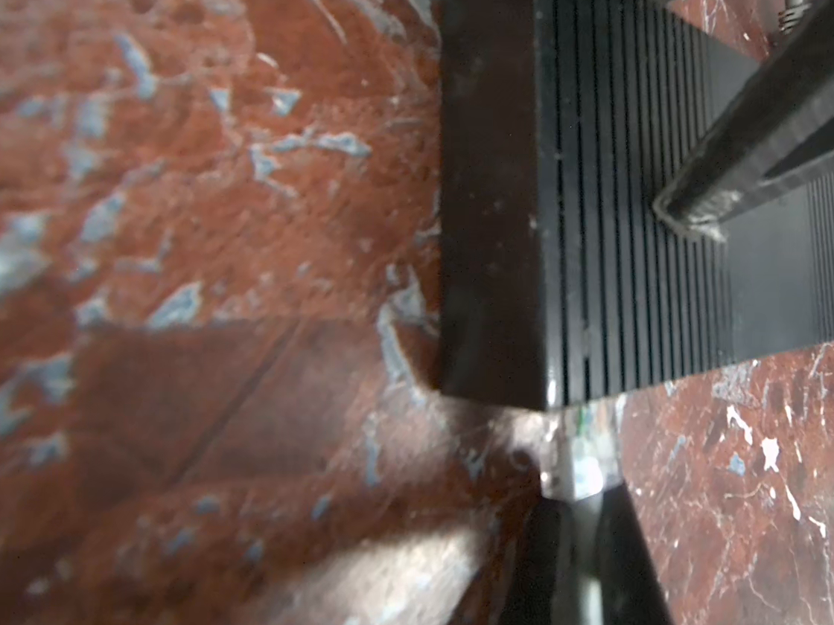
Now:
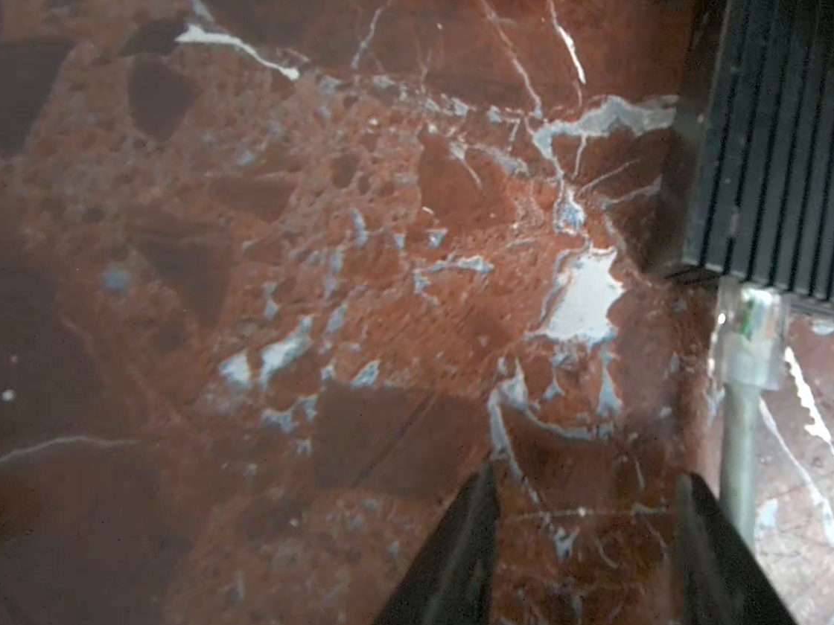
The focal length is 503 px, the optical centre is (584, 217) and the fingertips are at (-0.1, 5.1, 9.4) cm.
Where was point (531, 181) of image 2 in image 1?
[410, 47]
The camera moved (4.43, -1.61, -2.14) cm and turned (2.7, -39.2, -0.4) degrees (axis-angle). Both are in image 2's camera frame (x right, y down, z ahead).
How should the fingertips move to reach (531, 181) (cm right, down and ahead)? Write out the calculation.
Same point in image 1: (410, 47)
Lens distortion: small
With the camera's turn undone = (410, 47) rotated by (-2.7, 39.2, 0.4) degrees = (769, 73)
Shift in x = 769 - 531 = 238 px
Pixels from centre = 769 - 584 = 185 px
Depth = (focal length × move right - pixels from centre × move ahead) / shift = (503 × 4.43 - 185 × (-2.14)) / 238 = (2228.29 - (-395.9)) / 238 = 2624.19 / 238 = 11.0 cm
Right of the camera = (x - centre x) × depth / focal length = (531 - 584) × 11.0 / 503 = -1.2 cm
Down from the camera = (y - centre y) × depth / focal length = (181 - 217) × 11.0 / 503 = -0.8 cm
Offset = (right, down, depth) - fingertips = (-1.2, -0.8, 11.0) - (-0.1, 5.1, 9.4) = (-1.1, -5.9, 1.6) cm
Between the fingers? no
